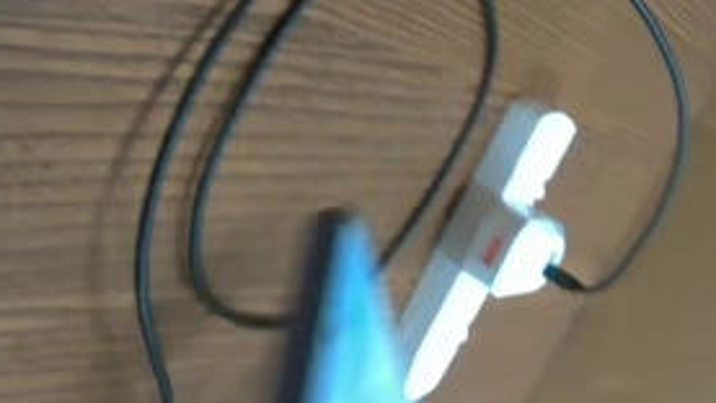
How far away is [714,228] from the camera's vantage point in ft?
2.58

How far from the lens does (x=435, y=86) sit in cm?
41.2

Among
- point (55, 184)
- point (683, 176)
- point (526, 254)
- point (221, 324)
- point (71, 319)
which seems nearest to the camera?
point (55, 184)

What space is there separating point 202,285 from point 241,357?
0.07m

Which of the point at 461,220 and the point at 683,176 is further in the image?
the point at 683,176

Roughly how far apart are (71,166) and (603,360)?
688 mm

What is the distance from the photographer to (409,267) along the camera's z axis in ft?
1.62

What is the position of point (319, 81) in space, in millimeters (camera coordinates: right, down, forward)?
(-15, -47, 341)

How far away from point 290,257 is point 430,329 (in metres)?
0.15

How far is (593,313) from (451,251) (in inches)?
15.84

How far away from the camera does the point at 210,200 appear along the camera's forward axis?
32.9cm

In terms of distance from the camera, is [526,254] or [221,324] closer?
[221,324]

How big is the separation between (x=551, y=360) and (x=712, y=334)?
6.51 inches

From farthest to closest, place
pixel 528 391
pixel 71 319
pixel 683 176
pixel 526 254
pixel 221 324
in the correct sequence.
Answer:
pixel 528 391 > pixel 683 176 > pixel 526 254 > pixel 221 324 > pixel 71 319

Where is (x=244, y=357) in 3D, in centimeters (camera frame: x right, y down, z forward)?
(-5.5, 7.6, 40.7)

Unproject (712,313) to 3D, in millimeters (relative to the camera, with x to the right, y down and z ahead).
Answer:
(341, 109, 784)

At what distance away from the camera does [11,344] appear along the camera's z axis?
0.29m

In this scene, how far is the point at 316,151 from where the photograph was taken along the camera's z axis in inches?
14.32

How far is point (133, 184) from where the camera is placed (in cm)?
29.3

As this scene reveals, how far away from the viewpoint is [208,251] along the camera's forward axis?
0.34m

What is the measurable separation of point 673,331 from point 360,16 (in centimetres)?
59.3

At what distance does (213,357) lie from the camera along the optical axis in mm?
387
